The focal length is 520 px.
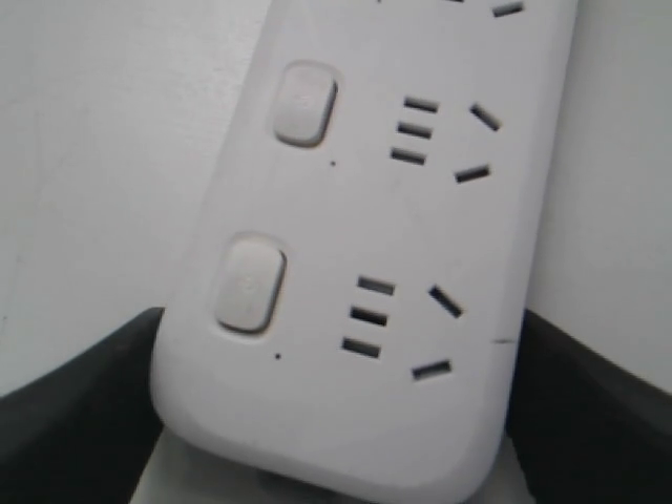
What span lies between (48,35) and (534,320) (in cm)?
15.3

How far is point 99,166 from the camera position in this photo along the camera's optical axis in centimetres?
14.2

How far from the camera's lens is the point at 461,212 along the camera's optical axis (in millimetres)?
106

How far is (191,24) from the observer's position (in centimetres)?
15.4

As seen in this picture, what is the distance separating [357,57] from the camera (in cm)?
11.6

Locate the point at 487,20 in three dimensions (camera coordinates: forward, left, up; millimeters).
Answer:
(119, -35, 47)

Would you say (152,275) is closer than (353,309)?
No

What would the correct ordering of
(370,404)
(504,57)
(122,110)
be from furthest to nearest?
1. (122,110)
2. (504,57)
3. (370,404)

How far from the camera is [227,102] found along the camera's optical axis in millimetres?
147

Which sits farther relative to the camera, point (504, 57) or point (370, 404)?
point (504, 57)

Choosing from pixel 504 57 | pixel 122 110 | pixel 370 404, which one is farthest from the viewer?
pixel 122 110

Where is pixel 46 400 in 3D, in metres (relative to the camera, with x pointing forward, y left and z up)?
(0.079, 0.043, -0.026)

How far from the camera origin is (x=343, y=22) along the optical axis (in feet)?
0.390

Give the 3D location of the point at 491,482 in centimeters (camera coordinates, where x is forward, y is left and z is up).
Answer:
(12.1, -3.7, -5.9)

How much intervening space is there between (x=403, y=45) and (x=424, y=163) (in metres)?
0.028

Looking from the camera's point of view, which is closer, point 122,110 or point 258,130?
point 258,130

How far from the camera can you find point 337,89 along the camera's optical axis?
11.4cm

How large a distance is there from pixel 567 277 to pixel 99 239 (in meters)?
0.122

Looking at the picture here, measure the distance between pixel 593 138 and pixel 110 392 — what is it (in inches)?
5.26

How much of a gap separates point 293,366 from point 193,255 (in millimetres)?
30

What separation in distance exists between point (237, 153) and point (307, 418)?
0.182 ft

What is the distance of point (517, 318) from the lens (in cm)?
10.2

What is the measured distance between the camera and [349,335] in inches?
3.92
